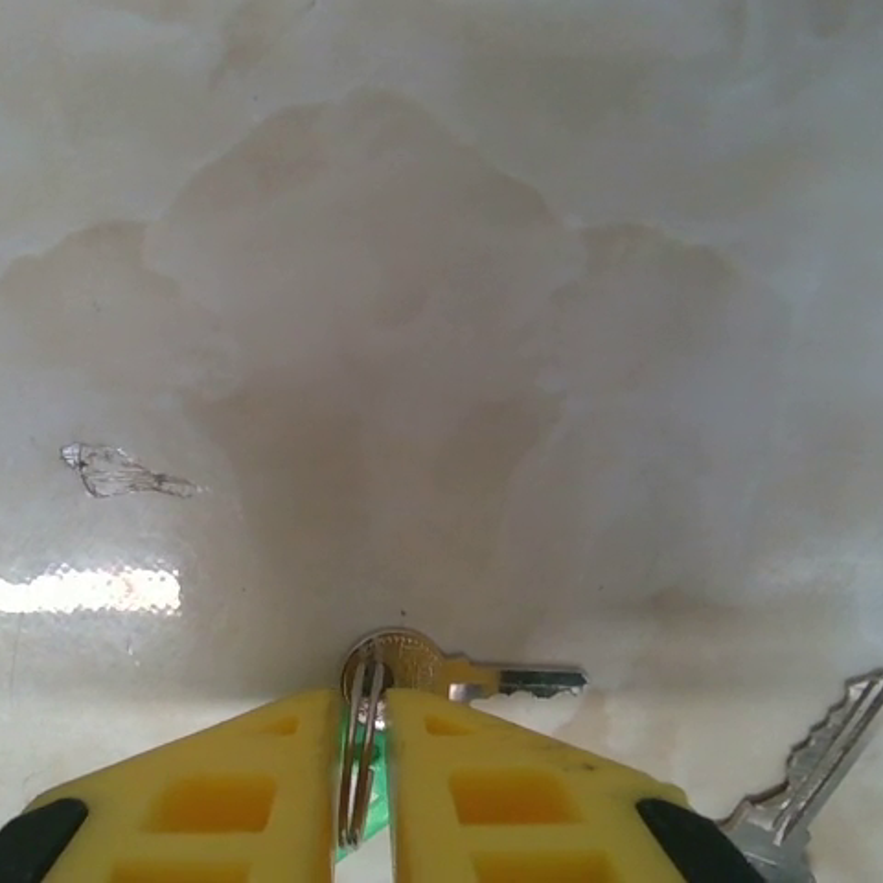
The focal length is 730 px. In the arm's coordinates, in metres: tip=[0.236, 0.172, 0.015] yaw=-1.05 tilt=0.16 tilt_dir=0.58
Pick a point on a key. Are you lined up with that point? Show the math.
Key: pixel (457, 674)
Going straight down, the gripper lands at: (365, 682)
Offset right in the picture ≈ 0.013 m
Offset up in the picture ≈ 0.001 m
Picture right, in the arm's axes = (cos(yaw), sin(yaw)) = (cos(-1.05), sin(-1.05)) = (0.498, -0.867)
Picture up, in the arm's axes = (-sin(yaw), cos(yaw)) = (0.867, 0.498)
Move = offset right × picture right + offset up × picture up = 0.013 × (0.498, -0.867) + 0.001 × (0.867, 0.498) = (0.007, -0.011) m
Goal = tip + move = (0.236, 0.172) + (0.007, -0.011) = (0.243, 0.161) m
Length of the move = √(0.007² + (-0.011)²) = 0.013 m
Lined up (within 0.02 m)? 0.013 < 0.02, so yes
